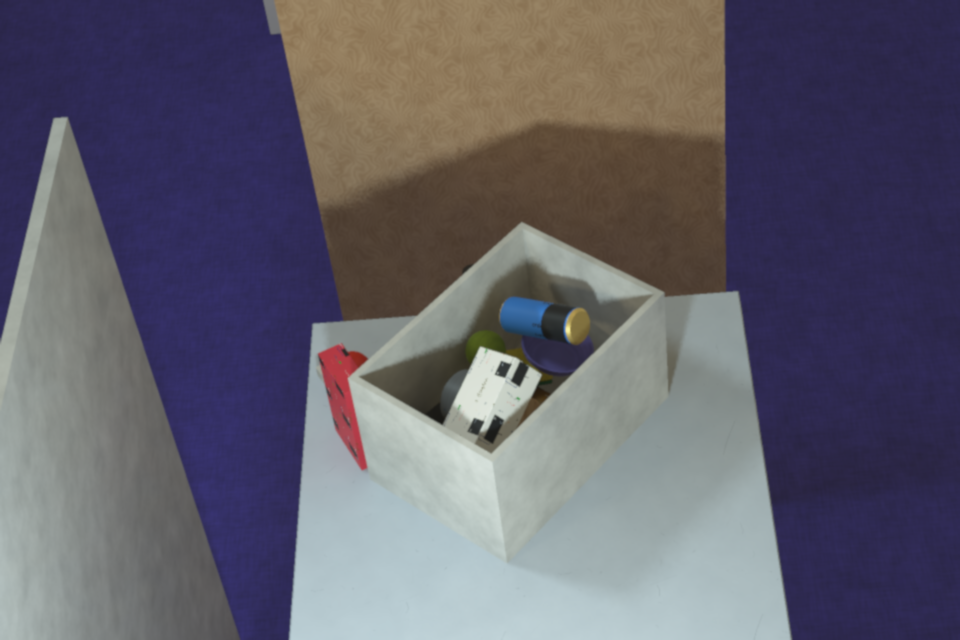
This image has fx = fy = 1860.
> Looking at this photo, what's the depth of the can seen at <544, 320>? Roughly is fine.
Around 2.6 metres.
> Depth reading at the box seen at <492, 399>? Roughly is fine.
2.5 metres.
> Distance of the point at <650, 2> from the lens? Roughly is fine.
The point at <650, 2> sits about 2.9 metres away.
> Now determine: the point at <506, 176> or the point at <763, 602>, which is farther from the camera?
Probably the point at <506, 176>.
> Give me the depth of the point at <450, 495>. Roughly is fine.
Estimated at 2.6 metres.
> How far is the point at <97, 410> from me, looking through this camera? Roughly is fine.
That's 2.7 metres.
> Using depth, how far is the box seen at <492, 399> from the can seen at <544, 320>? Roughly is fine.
About 0.2 metres, straight-line.
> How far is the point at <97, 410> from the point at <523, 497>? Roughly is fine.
About 0.6 metres apart.
